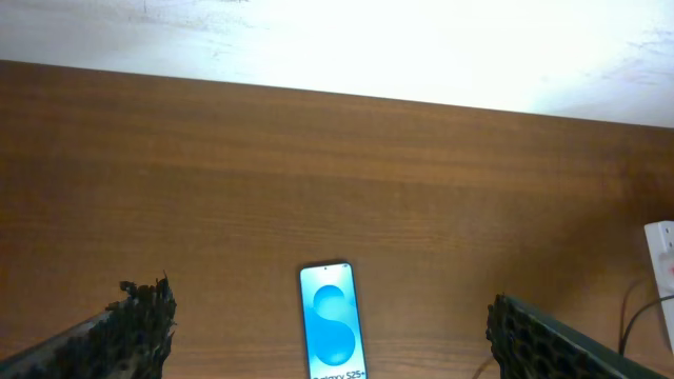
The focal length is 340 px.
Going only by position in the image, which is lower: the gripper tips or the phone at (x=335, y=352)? the phone at (x=335, y=352)
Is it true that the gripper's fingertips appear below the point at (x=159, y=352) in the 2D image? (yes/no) no
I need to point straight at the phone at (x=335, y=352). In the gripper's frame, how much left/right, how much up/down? left 0.3 centimetres, down 31.6 centimetres
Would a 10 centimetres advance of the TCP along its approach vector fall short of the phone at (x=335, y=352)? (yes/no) yes
